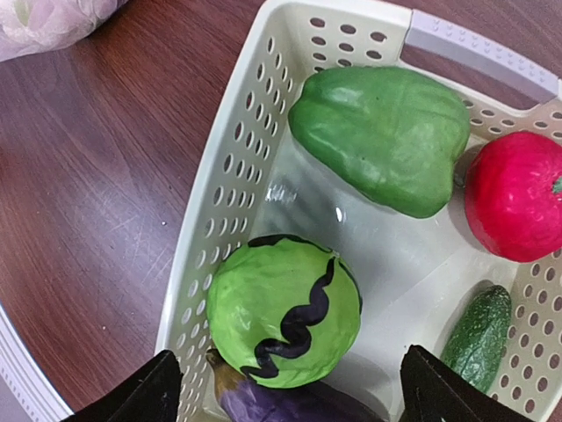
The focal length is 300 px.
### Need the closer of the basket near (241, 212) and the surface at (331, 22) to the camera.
the surface at (331, 22)

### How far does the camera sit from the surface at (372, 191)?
roughly 0.127 meters

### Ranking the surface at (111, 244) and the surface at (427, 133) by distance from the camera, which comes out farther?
the surface at (111, 244)

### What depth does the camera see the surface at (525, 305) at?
roughly 0.144 meters

